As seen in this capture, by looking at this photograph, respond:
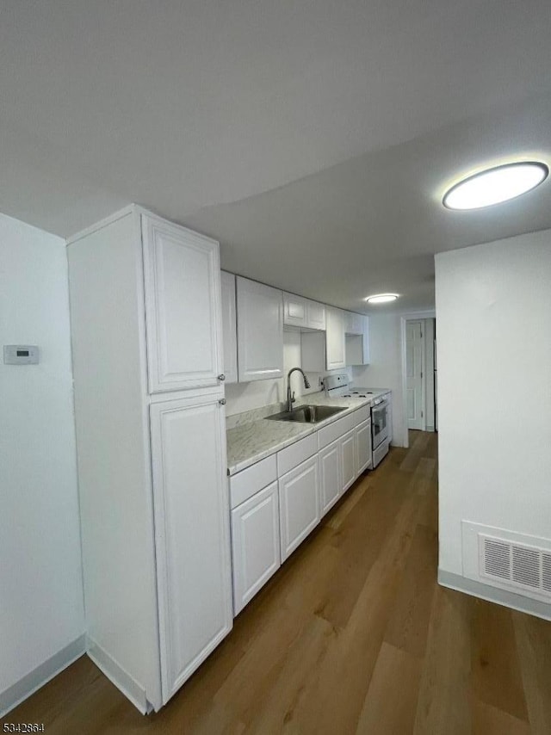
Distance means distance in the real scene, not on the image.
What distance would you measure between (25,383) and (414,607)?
7.80ft

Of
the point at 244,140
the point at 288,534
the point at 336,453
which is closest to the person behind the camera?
the point at 244,140

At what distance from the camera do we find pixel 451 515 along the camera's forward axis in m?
1.88

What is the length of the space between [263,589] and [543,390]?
6.69 feet

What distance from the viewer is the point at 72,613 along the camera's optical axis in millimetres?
1487

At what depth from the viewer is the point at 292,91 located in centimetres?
69

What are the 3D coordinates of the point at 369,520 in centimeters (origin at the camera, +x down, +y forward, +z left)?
(137, 266, -85)

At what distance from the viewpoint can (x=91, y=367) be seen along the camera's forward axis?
1381mm

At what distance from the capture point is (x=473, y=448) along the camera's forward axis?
180cm

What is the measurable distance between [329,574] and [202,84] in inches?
98.7

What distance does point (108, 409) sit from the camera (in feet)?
4.32

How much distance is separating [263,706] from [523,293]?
7.73 feet

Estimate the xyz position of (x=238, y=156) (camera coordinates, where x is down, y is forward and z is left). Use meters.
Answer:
(-0.64, 0.90, 0.11)

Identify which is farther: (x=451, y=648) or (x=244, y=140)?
(x=451, y=648)

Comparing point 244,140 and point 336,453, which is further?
point 336,453

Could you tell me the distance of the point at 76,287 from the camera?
4.68ft

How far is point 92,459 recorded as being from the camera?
1420 millimetres

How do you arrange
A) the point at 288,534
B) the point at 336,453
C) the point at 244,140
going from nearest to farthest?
the point at 244,140
the point at 288,534
the point at 336,453

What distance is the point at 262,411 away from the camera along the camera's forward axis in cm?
288

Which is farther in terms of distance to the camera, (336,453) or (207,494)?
(336,453)

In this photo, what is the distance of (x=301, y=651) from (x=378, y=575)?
75 centimetres

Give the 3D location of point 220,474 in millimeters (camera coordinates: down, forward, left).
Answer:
(534, 1478, 272)

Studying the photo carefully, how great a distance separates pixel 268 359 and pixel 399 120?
177cm
